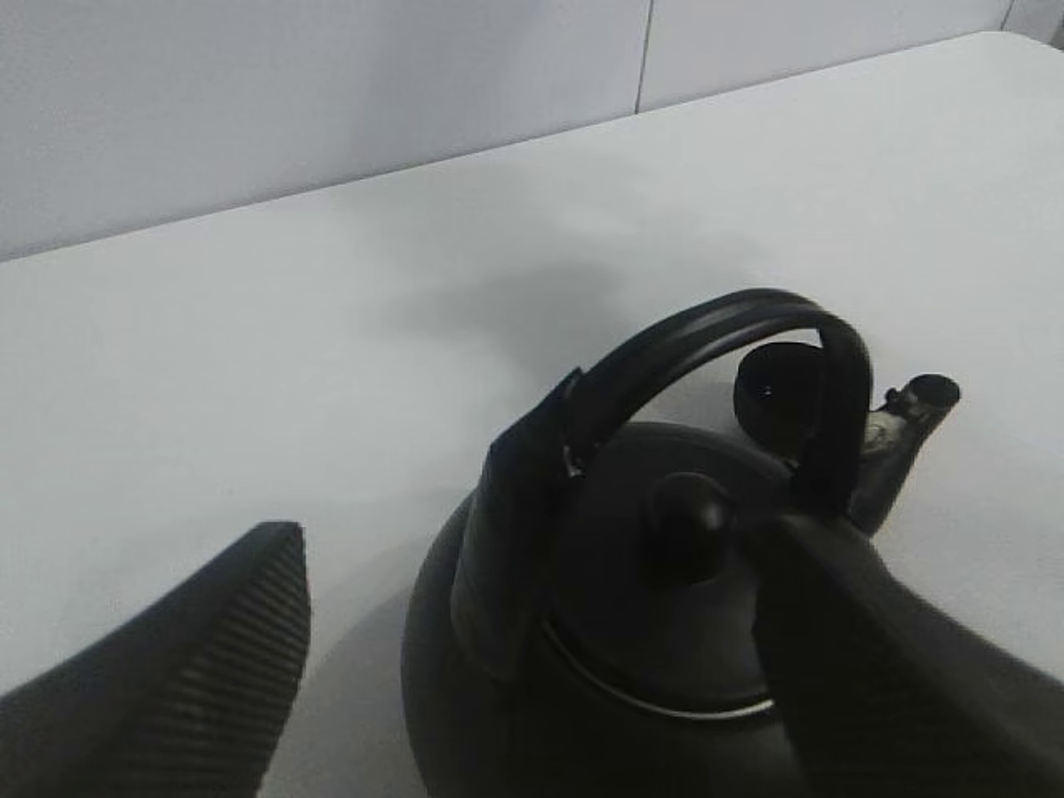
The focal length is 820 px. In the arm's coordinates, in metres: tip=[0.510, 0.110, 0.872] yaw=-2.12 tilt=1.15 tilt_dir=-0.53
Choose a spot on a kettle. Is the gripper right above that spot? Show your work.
Kettle: pixel (659, 607)
Where the gripper would land: (535, 770)
Error right in the image ≈ 0.028 m
Error up in the image ≈ 0.029 m
Image right, in the arm's axes = (cos(yaw), sin(yaw)) = (cos(-2.12), sin(-2.12)) = (-0.522, -0.853)
Image up, in the arm's axes = (-sin(yaw), cos(yaw)) = (0.853, -0.522)
Move = error right × image right + error up × image up = 0.028 × (-0.522, -0.853) + 0.029 × (0.853, -0.522) = (0.010, -0.039) m
New position = tip + move = (0.510, 0.110) + (0.010, -0.039) = (0.520, 0.071) m
Length of the move = √(0.010² + (-0.039)²) = 0.040 m
Lined up (within 0.02 m)? 0.040 ≥ 0.02, so no
